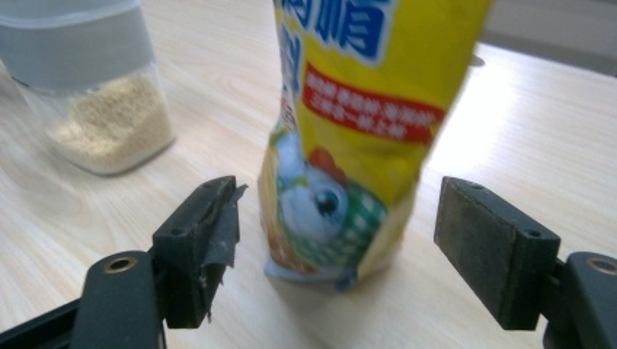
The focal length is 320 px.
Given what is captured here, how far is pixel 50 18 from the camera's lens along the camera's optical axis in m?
0.165

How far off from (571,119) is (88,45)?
1.248 feet

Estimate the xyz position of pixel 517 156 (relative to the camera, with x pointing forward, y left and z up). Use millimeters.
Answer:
(247, -164, 14)

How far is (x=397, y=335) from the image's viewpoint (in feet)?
0.480

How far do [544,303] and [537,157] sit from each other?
0.224 meters

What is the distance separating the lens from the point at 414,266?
17.3cm

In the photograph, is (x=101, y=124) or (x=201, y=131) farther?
(x=201, y=131)

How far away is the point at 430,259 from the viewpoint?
177 millimetres

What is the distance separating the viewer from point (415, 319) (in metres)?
0.152

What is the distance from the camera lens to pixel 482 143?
25.9 centimetres

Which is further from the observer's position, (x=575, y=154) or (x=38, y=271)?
(x=575, y=154)

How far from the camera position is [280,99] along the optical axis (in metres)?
0.307

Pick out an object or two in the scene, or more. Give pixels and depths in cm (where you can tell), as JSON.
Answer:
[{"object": "pouch", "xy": [363, 109]}, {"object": "jar", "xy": [101, 117], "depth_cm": 20.5}]

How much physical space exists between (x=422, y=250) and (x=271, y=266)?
0.087 meters

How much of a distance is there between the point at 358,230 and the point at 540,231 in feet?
0.154

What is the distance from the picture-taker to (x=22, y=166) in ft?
0.760

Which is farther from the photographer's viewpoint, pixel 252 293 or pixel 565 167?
pixel 565 167

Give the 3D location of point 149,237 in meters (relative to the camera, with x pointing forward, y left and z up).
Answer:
(0.186, 0.094, -0.037)
